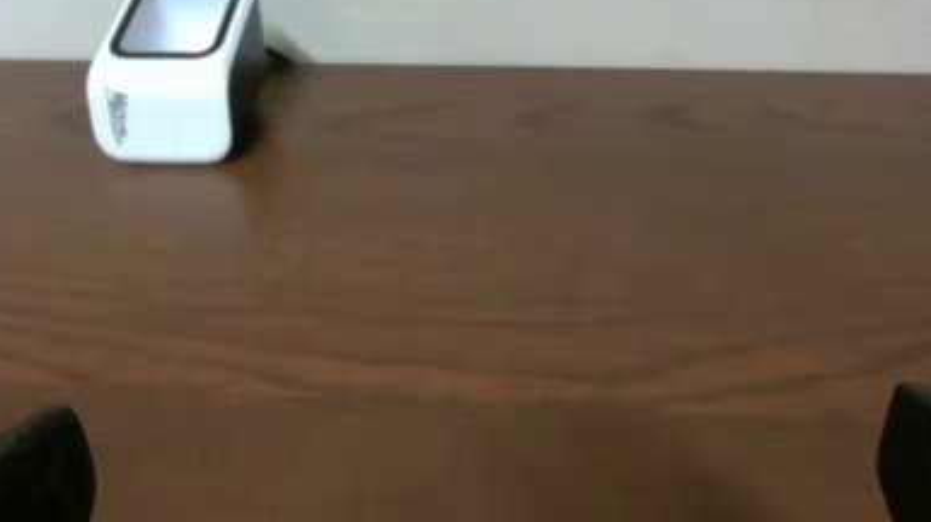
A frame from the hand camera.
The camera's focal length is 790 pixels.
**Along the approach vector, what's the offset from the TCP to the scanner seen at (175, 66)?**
around 14.8 in

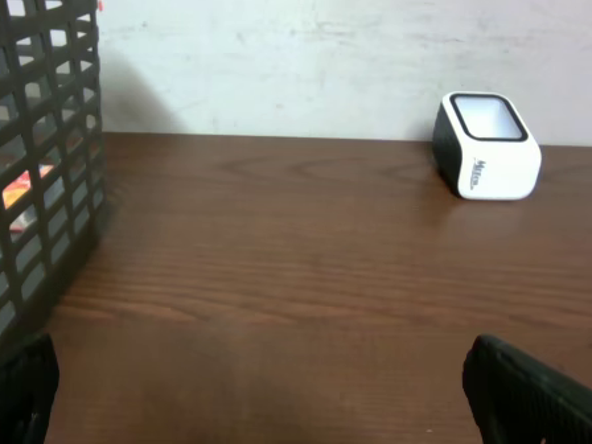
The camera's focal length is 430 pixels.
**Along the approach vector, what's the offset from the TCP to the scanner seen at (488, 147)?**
around 14.4 in

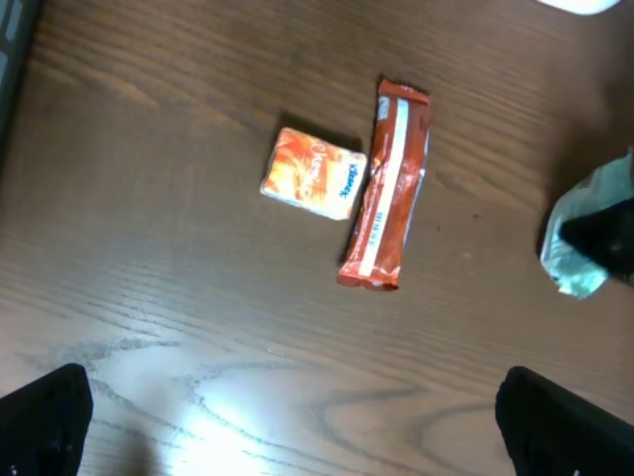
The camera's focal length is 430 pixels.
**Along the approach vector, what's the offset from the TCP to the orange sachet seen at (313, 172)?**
around 9.9 in

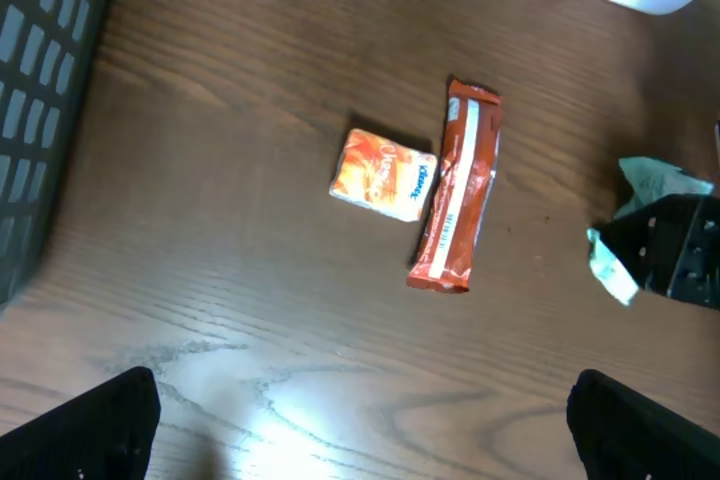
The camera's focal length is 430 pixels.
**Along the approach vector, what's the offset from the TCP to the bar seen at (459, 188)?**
around 10.2 in

